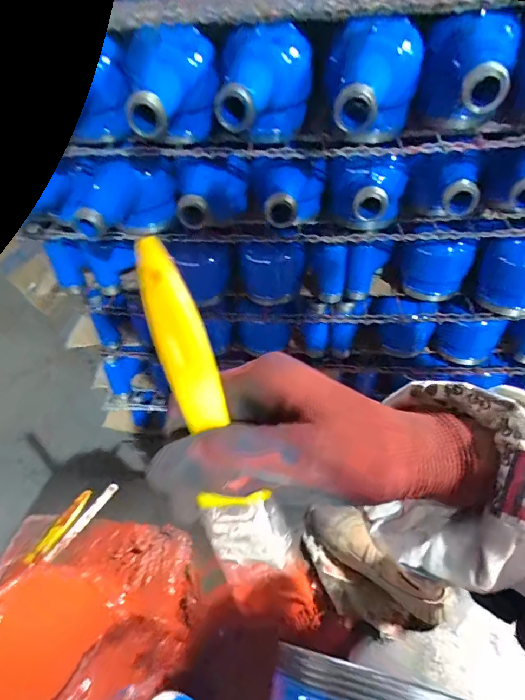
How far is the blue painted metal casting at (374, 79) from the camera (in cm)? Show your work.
Edge pixels: (374, 16), (374, 143)
Real size ≈ 10.6 cm
Apparent size = 143 - 16 = 127 px
Focal length ≈ 400 px
Distance from the camera = focal length * real size / apparent size = 400 * 10.6 / 127 = 33.4 cm
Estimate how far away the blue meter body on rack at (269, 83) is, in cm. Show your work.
Edge pixels: (264, 23), (264, 144)
Real size ≈ 10.2 cm
Apparent size = 144 - 23 = 121 px
Distance from the camera = focal length * real size / apparent size = 400 * 10.2 / 121 = 33.7 cm
